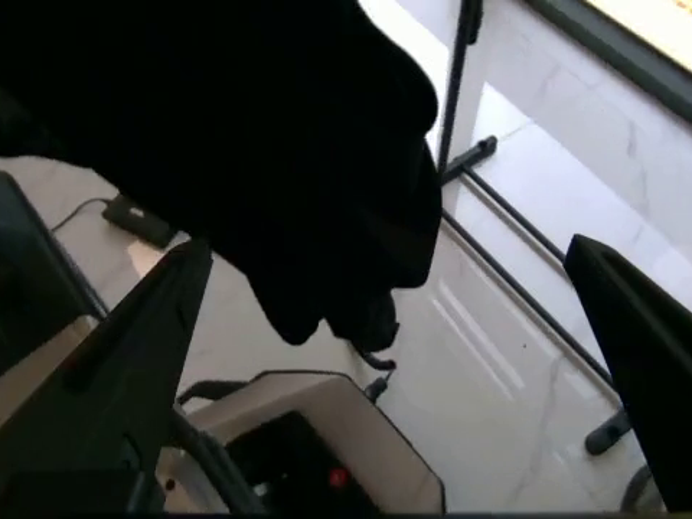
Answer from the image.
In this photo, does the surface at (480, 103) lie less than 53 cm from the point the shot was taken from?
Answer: no
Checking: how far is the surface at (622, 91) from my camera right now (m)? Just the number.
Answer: 0.912
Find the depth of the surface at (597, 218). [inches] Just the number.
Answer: 32.4
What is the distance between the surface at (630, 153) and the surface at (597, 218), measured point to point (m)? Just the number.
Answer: 0.154
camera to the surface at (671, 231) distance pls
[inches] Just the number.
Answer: 30.9
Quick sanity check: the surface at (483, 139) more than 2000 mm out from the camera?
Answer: no
